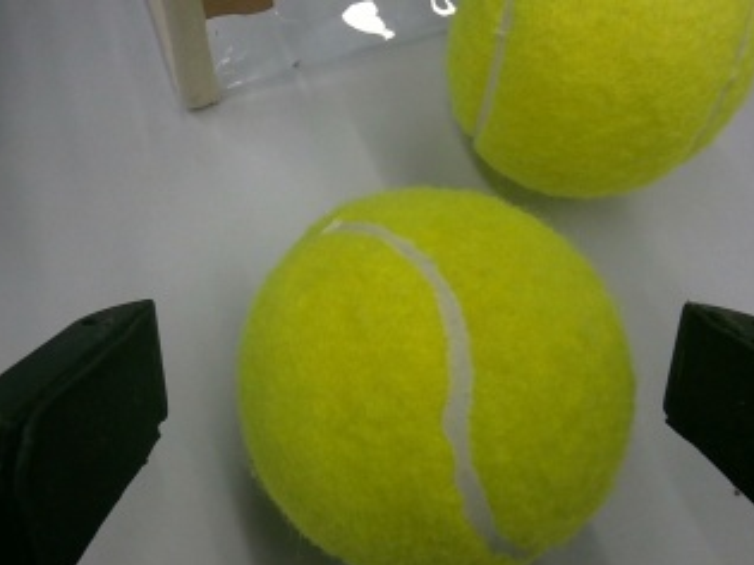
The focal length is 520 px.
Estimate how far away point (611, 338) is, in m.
0.07
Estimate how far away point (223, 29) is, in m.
0.16
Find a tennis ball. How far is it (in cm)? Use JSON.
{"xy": [439, 386], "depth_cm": 6.4}
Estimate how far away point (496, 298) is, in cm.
6.7
